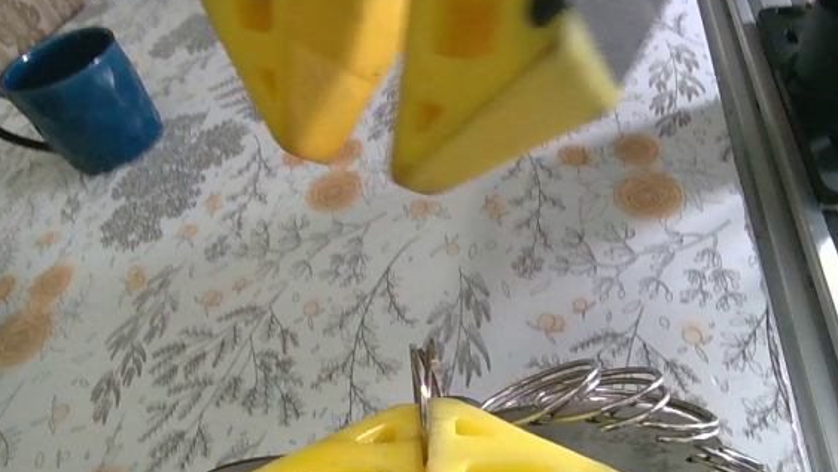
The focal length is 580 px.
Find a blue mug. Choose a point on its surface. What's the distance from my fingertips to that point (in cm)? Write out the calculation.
Where the fingertips would meet: pixel (427, 432), depth: about 9.4 cm
Blue mug: pixel (75, 84), depth: about 40.9 cm
Ahead = object depth - fingertip depth = 40.9 - 9.4 = 31.5 cm
Right of the fingertips: about -24.5 cm
Down from the fingertips: about -13.1 cm
Straight-line distance = sqrt(ahead^2 + right^2 + down^2) = sqrt(31.5^2 + (-24.5)^2 + (-13.1)^2) = 42.0 cm
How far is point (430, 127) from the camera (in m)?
0.089
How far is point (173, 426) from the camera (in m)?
0.300
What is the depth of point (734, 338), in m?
0.274
